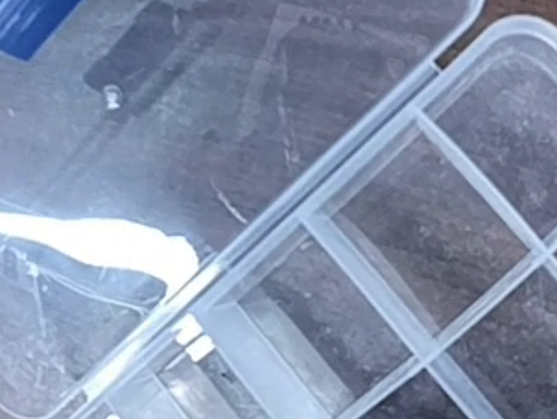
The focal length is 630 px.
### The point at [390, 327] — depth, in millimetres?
110

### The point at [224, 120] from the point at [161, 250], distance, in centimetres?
2.9

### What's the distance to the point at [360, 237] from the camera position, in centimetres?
11.3

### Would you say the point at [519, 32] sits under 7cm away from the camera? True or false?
false

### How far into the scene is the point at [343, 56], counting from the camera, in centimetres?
11.8

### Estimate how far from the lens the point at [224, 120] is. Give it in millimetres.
125

